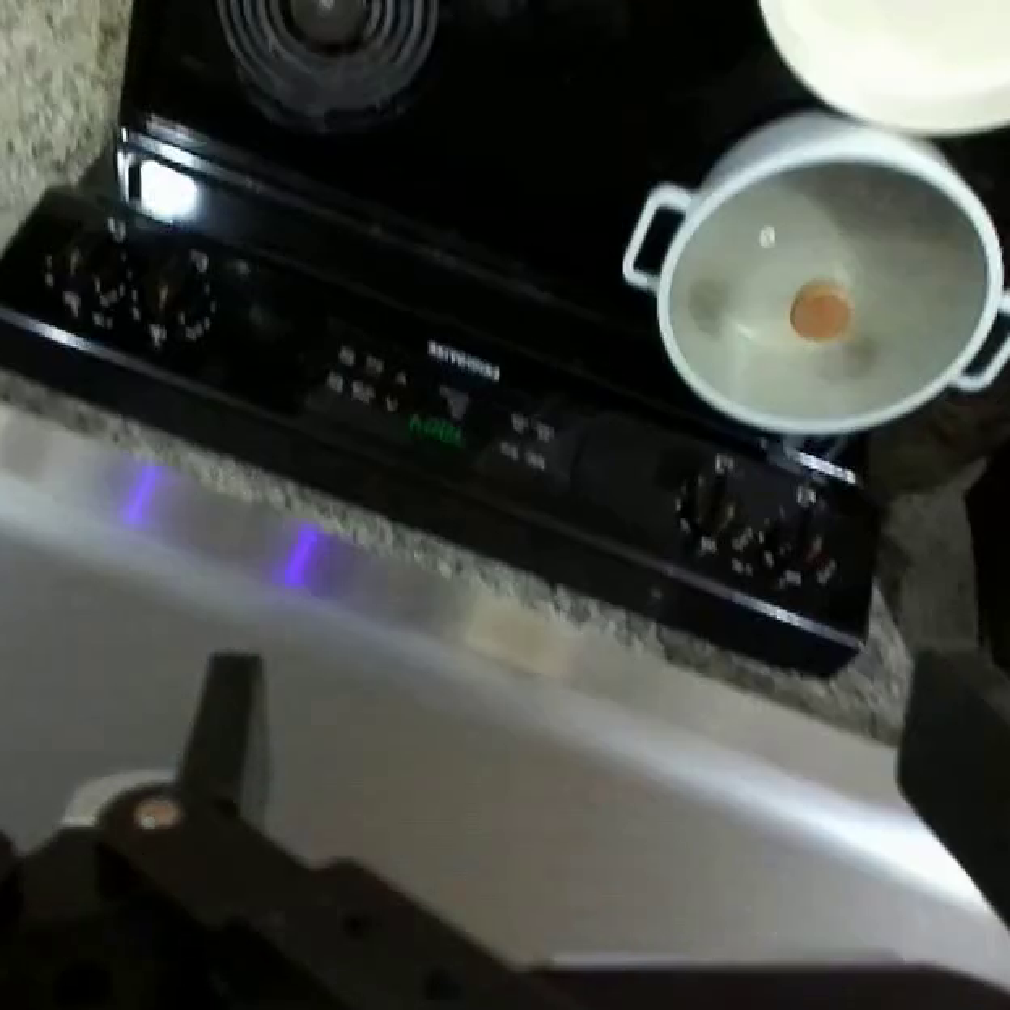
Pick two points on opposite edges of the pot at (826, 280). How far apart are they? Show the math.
Physical span ≈ 25.4 cm
Edges: (745, 137), (900, 414)
Apparent span = sqrt((900 - 745)^2 + (414 - 137)^2) = 317 px
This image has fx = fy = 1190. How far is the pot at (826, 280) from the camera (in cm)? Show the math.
Depth = focal length * physical span / apparent span = 1190 * 25.4 / 317 = 95.4 cm
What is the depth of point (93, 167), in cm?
109.4
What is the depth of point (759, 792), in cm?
32.1
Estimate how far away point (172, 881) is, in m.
0.106
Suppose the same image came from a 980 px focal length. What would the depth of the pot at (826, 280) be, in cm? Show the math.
Depth = focal length * physical span / apparent span = 980 * 25.4 / 317 = 78.5 cm
